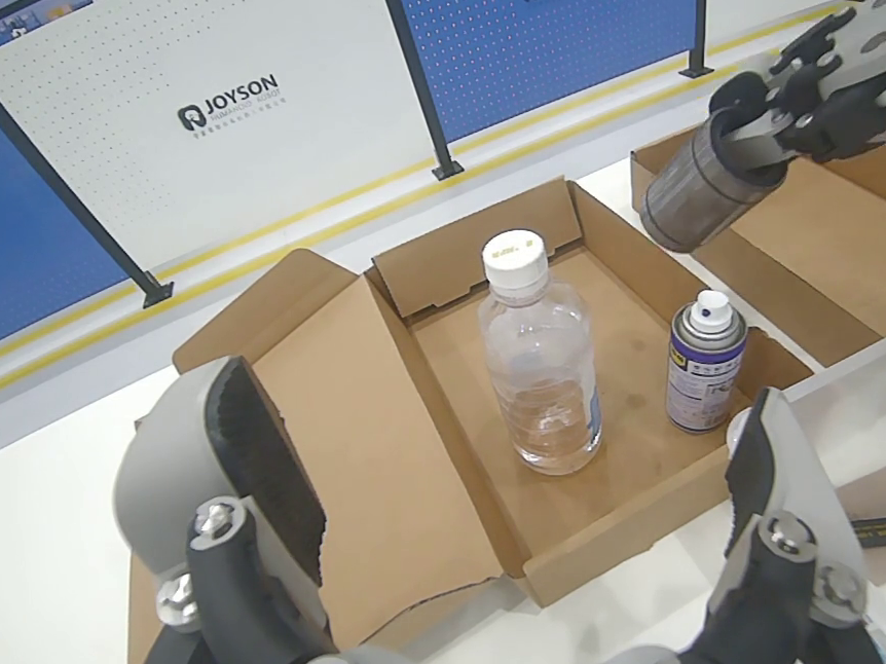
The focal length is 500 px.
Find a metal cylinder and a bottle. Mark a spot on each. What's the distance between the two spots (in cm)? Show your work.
Metal cylinder: at (714, 179), depth: about 25.5 cm
Bottle: at (531, 315), depth: about 25.1 cm
Difference in the image plane: about 12.0 cm
Depth difference = 25.5 - 25.1 = 0.4 cm
Total distance = sqrt(difference in the image plane^2 + depth difference^2) = sqrt(12.0^2 + 0.4^2) = 12.0 cm
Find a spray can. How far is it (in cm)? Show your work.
Pixel: (709, 333)
Edge pixels: (670, 357), (739, 365)
Size in pixels = sqrt((739 - 670)^2 + (365 - 357)^2) = 69 px
Real size: about 4.0 cm
Depth = focal length * real size / size in pixels = 500 * 4.0 / 69 = 29.0 cm
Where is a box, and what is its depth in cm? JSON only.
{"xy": [372, 371], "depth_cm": 37.3}
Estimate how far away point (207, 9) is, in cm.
170.2
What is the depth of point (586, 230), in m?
0.492
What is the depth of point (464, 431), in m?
0.395
